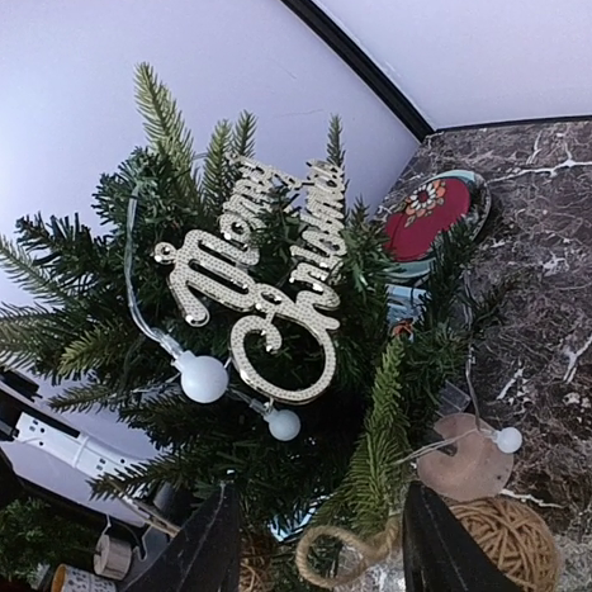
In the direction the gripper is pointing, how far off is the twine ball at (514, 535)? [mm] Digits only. 12
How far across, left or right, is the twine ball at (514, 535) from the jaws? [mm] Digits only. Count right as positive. +66
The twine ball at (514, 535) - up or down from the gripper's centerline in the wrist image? down
